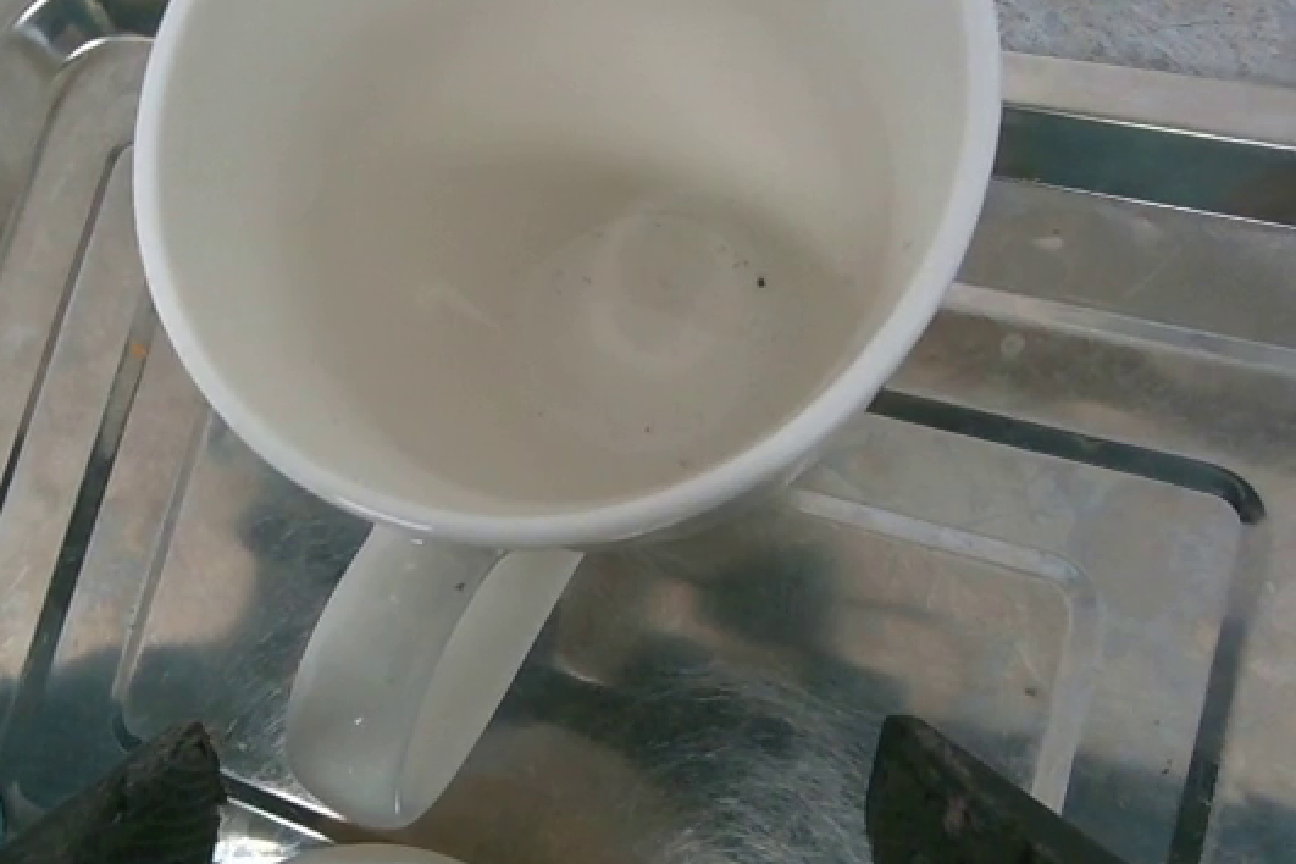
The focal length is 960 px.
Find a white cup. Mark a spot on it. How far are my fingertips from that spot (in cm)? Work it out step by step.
Where the fingertips would meet: at (544, 772), depth ≈ 9.5 cm
White cup: at (567, 154), depth ≈ 15.0 cm
Ahead = object depth - fingertip depth = 15.0 - 9.5 = 5.5 cm
Right of the fingertips ≈ 0.5 cm
Down from the fingertips ≈ -7.7 cm
Distance = √(ahead² + right² + down²) = √(5.5² + 0.5² + (-7.7)²) = 9.5 cm
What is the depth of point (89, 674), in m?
0.203
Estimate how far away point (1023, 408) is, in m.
0.169
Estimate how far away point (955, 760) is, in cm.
8.0
